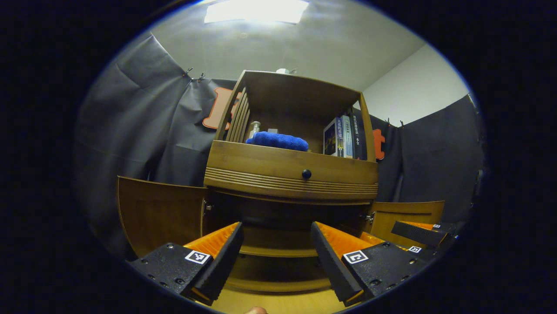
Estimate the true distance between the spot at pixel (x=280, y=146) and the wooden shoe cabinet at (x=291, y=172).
~4 inches
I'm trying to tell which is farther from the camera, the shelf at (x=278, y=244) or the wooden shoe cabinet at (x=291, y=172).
The farther one is the shelf.
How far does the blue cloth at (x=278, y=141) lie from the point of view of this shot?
Somewhere near 16 inches.
